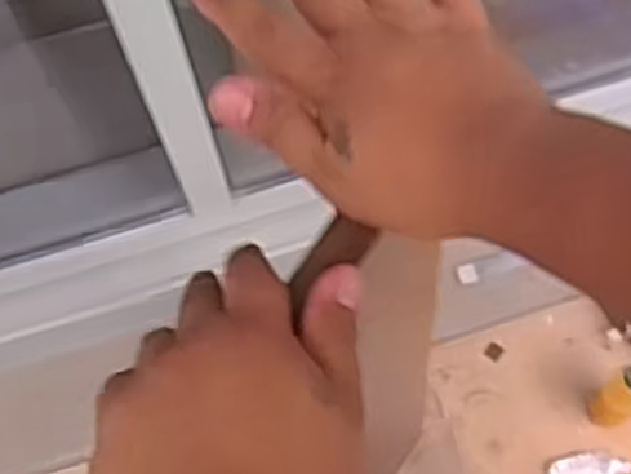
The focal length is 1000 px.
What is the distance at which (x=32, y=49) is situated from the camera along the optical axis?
3.735 feet

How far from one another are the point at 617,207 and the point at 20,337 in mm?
1213

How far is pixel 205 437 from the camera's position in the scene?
0.351 meters

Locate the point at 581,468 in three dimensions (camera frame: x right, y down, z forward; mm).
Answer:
(336, 291, 1270)

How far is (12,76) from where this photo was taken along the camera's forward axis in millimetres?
1146

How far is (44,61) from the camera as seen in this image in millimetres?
1157

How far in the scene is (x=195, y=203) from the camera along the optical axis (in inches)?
45.42

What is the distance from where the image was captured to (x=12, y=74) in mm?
1145

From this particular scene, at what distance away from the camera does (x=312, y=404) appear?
0.363 meters

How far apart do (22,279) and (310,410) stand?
1.042 meters

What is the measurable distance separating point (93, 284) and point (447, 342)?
0.485 metres

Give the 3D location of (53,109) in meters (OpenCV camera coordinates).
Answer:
(-0.310, -0.152, 1.193)

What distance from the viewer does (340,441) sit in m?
0.367

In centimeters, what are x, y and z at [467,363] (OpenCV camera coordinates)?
(20.1, 16.6, 132.3)

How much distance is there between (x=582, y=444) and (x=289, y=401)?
1.007 metres

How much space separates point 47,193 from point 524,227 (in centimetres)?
99.5

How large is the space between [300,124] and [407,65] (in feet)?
0.156

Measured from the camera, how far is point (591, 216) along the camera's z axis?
13.17 inches
